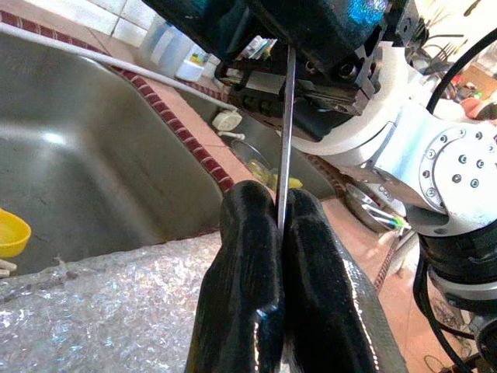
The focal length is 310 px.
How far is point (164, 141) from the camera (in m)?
0.432
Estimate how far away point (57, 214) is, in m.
0.383
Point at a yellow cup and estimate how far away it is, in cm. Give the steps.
Position in the image: (14, 229)
Endpoints: (15, 215), (15, 255)
Span in the image = 255 - 215 = 40 px
Physical span ≈ 3.7 cm
Distance from the camera = focal length · physical span / span in the image = 310 · 3.7 / 40 = 28.7 cm
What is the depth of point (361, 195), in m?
0.711
